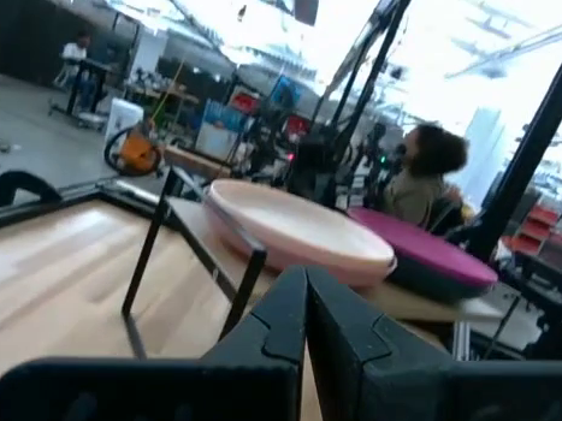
- camera-to-spot at 447,75 distance: 4.7m
- distance from camera to the spot at 160,93: 5.2m
- viewer distance to the spot at 500,104: 4.6m
- the spot at 124,339 distance to camera: 0.4m
- est. distance the spot at 207,330 to the spot at 456,326: 0.5m
- viewer distance to the spot at 456,326: 0.8m
- the spot at 207,330 depth value: 0.5m
- depth of the spot at 47,160: 3.7m
